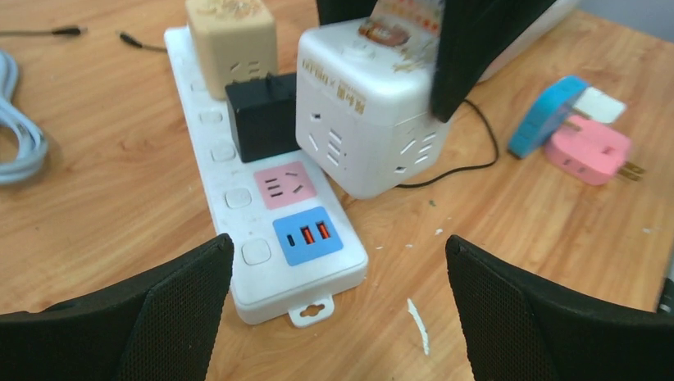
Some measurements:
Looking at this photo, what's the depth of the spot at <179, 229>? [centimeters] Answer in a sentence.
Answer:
It's about 24.2 cm away.
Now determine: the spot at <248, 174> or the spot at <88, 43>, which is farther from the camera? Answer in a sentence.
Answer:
My answer is the spot at <88, 43>.
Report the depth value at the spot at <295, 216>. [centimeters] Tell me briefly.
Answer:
21.8 cm, roughly.
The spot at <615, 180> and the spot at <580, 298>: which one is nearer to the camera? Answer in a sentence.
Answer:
The spot at <580, 298> is closer to the camera.
